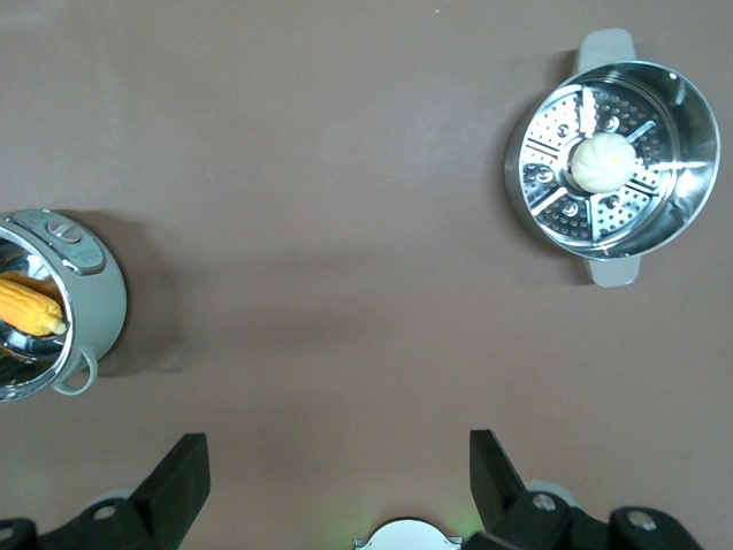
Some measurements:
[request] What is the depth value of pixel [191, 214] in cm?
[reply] 65.2 cm
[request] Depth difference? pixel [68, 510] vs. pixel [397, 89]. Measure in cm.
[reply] 15.7 cm
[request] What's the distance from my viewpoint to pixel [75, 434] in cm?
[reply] 73.3 cm
